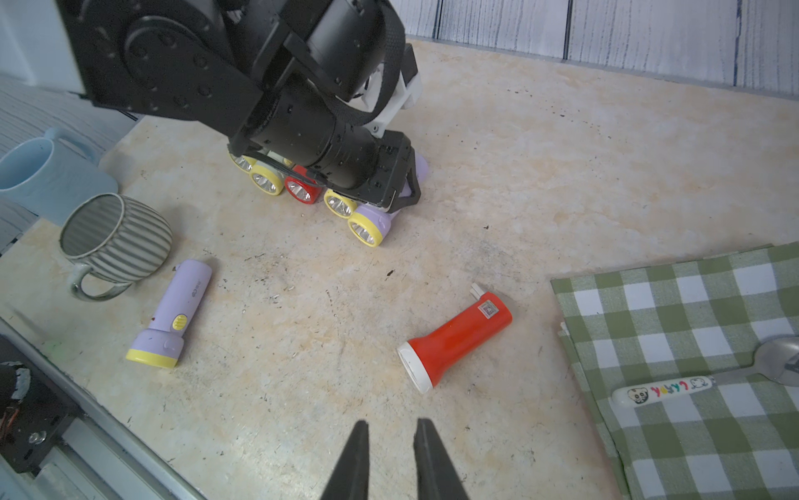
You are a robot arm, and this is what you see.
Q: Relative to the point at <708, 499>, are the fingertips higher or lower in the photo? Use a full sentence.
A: In the photo, the fingertips appear higher than the point at <708, 499>.
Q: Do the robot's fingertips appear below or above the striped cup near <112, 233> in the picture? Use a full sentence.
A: In the picture, the robot's fingertips are below the striped cup near <112, 233>.
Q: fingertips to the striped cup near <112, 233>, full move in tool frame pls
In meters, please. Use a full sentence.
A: It's 0.327 m left, 0.024 m down and 0.238 m forward in the gripper's frame.
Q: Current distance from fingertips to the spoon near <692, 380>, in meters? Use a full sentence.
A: Measured at the fingertips, my distance to the spoon near <692, 380> is 0.290 m.
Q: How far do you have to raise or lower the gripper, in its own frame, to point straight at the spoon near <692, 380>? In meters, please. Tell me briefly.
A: You'd move 0.097 m down.
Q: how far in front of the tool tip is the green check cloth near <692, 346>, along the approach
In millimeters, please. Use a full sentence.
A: Depth-wise, along the approach, the green check cloth near <692, 346> lies in front of the fingers by 134 mm.
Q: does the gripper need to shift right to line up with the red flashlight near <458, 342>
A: yep
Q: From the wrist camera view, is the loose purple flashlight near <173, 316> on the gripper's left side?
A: yep
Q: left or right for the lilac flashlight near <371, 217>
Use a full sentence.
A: Horizontally, the lilac flashlight near <371, 217> is offset from the gripper to the left.
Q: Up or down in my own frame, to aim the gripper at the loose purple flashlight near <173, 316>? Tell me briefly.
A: It's down.
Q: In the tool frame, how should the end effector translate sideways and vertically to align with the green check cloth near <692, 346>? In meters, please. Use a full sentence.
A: It's 0.266 m right and 0.084 m down in the gripper's frame.
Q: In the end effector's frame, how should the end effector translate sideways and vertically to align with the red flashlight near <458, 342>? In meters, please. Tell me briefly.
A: The gripper should go 0.058 m right and 0.090 m down.
